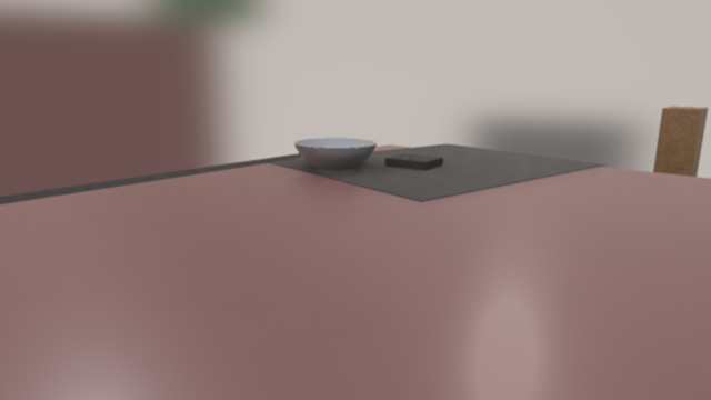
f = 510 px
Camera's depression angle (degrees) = 13
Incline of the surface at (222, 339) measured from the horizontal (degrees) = 0
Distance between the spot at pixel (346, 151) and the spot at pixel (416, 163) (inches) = 5.1
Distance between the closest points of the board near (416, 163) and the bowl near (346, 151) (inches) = 1.1
